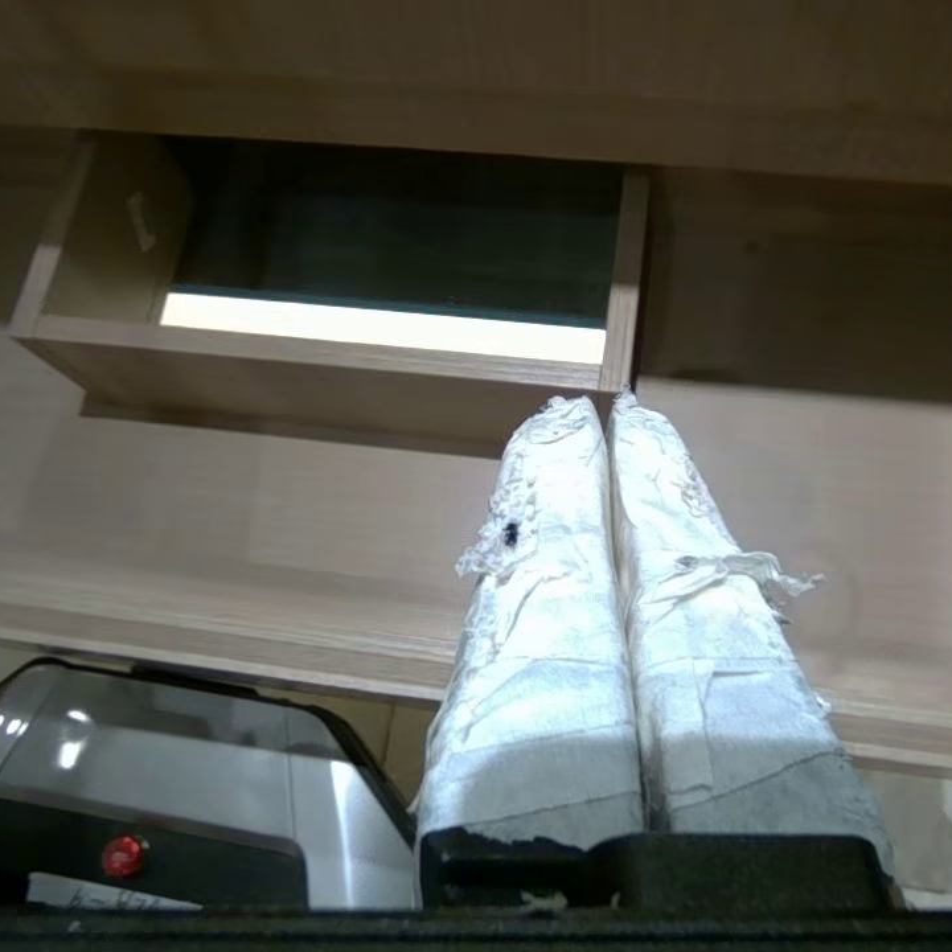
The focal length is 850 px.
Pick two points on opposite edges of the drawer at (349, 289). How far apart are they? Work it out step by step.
Actual size ≈ 41.3 cm
Endpoints: (34, 260), (634, 317)
Size in pixels = √((634 - 34)² + (317 - 260)²) = 603 px
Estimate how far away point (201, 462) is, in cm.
65.8
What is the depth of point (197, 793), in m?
0.59
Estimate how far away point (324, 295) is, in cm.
73.3
